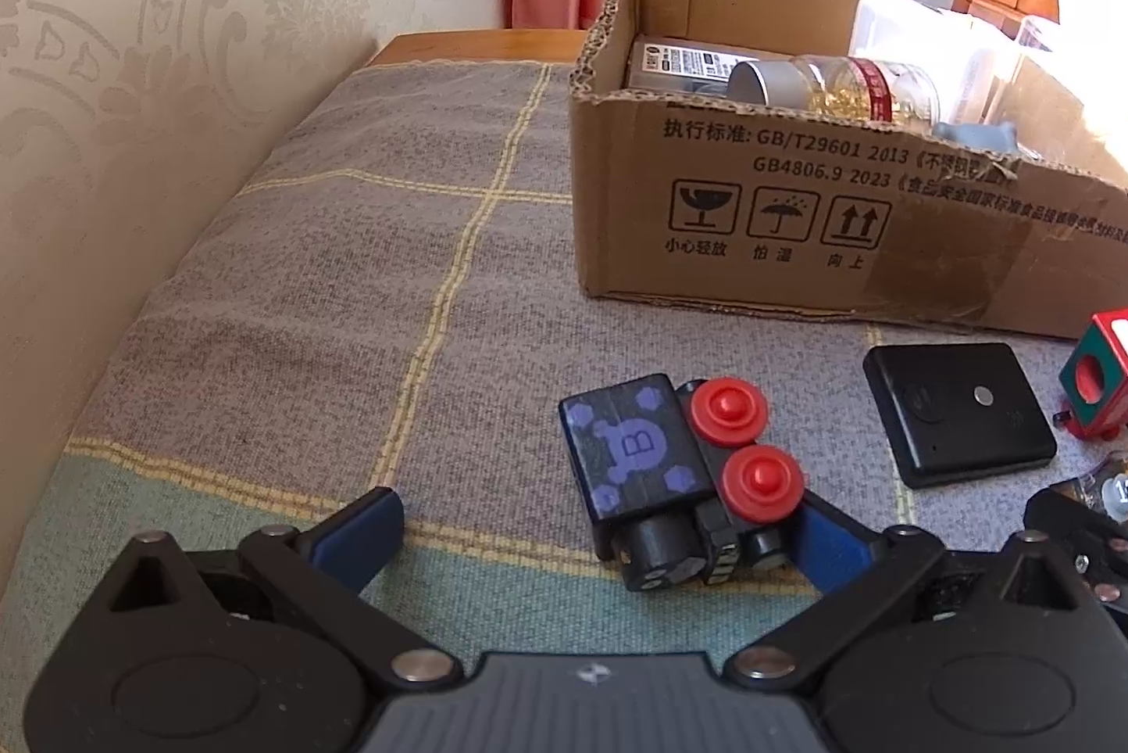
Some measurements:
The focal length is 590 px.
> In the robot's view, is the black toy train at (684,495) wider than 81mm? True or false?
false
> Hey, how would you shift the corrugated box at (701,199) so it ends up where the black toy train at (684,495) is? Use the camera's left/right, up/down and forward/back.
left by 11mm, then down by 77mm, then back by 37mm
